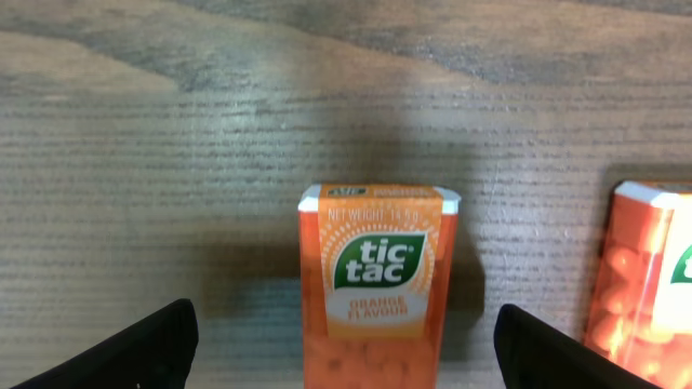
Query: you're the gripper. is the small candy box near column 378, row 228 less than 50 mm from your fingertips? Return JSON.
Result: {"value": true}
